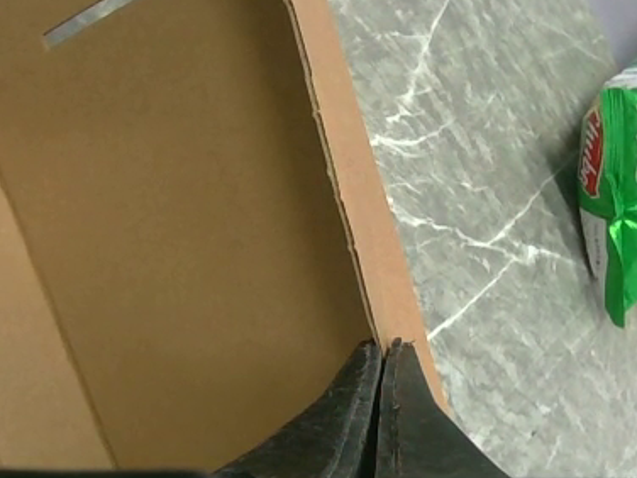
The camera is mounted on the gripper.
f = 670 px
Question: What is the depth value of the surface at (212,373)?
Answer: Its depth is about 7.8 in.

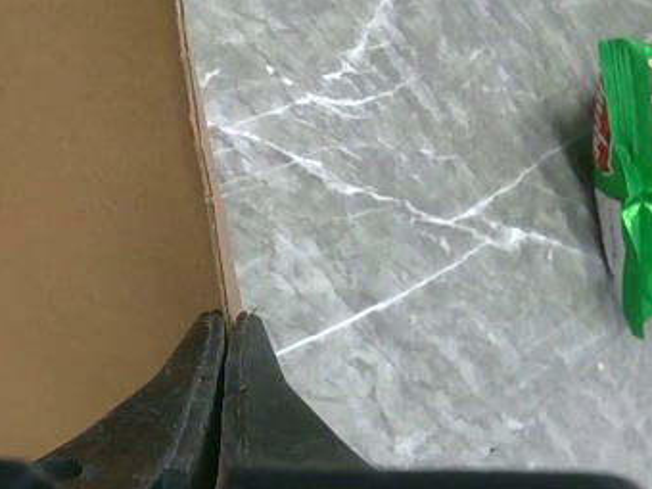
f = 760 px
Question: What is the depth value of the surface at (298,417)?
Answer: Its depth is about 3.7 in.

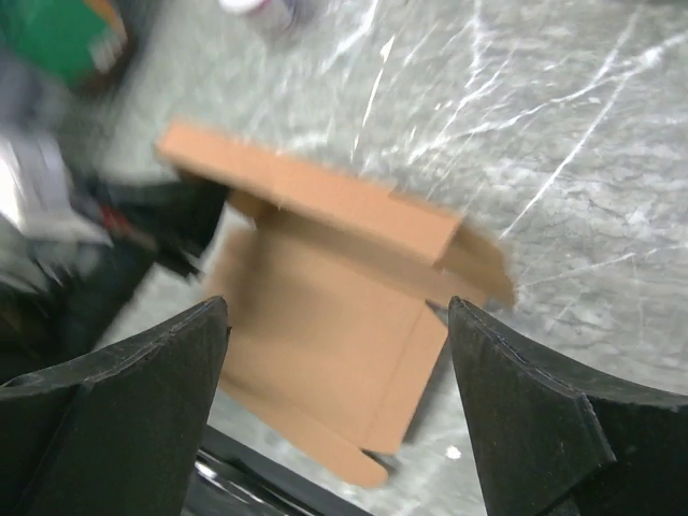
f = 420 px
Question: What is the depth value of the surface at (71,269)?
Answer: Its depth is about 11.7 in.

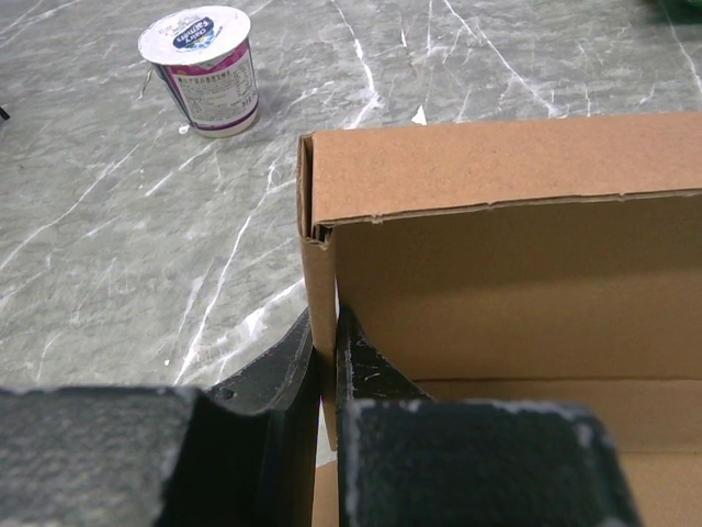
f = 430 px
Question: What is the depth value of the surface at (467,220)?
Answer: Its depth is about 4.8 in.

